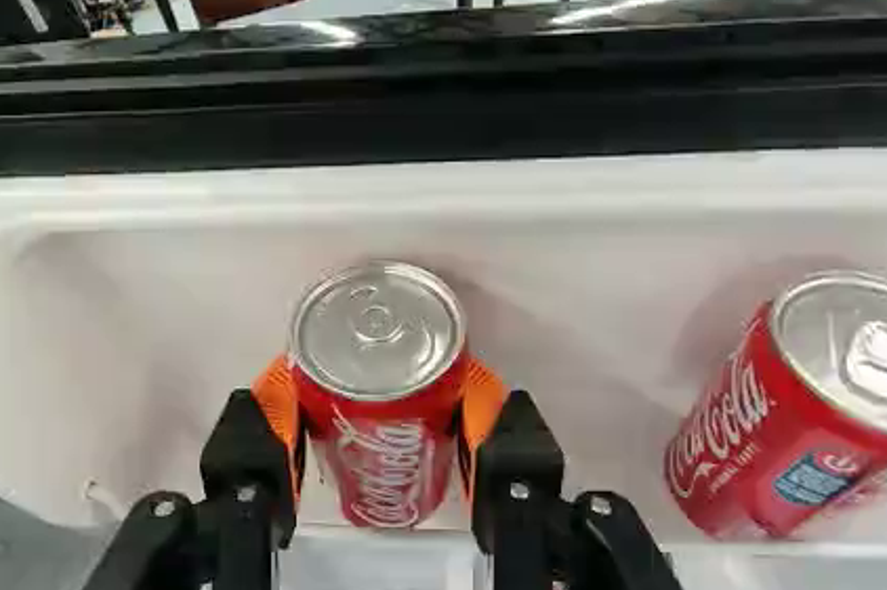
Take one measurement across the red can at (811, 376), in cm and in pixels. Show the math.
Physical size: about 5.8 cm
Opposite edges: (775, 298), (866, 494)
Apparent size = sqrt((866 - 775)^2 + (494 - 298)^2) = 216 px
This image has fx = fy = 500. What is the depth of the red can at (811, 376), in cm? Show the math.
Depth = focal length * physical size / apparent size = 500 * 5.8 / 216 = 13.4 cm
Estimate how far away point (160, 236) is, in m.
0.17
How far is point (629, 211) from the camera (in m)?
0.13
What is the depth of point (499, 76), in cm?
11.8
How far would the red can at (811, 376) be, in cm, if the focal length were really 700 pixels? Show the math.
Depth = focal length * physical size / apparent size = 700 * 5.8 / 216 = 18.8 cm
